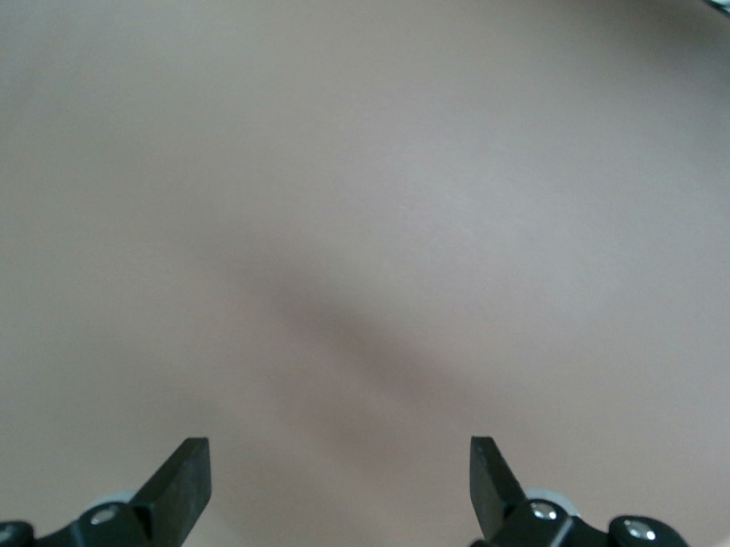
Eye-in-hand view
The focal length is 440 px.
Measured from the camera, point (631, 55) is 0.41 metres away.
Measured from the camera, point (183, 65) is 0.46 metres away.
Measured from the camera, point (136, 201) is 0.48 metres away.
Measured from the camera, point (341, 468) is 0.47 metres away.
Measured from the camera, point (413, 194) is 0.44 metres away.
Measured from the camera, point (281, 18) is 0.45 metres away.
